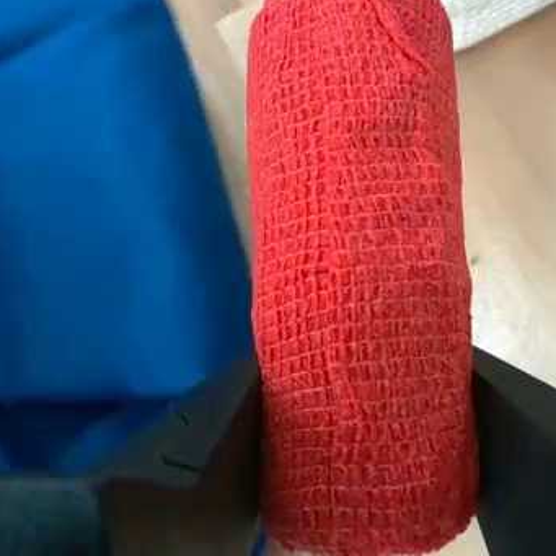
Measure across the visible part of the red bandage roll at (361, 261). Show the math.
Real size ≈ 3.5 cm
Edges: (253, 267), (465, 257)
Apparent size = √((465 − 253)² + (267 − 257)²) = 212 px
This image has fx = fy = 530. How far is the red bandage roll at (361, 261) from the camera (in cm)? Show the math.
Depth = focal length × real size ÷ apparent size = 530 × 3.5 ÷ 212 = 8.8 cm
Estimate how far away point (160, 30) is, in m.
0.15
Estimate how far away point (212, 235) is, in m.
0.14
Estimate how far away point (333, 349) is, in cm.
7.8
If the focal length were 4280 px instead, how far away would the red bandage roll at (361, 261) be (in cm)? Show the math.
Depth = focal length × real size ÷ apparent size = 4280 × 3.5 ÷ 212 = 70.7 cm
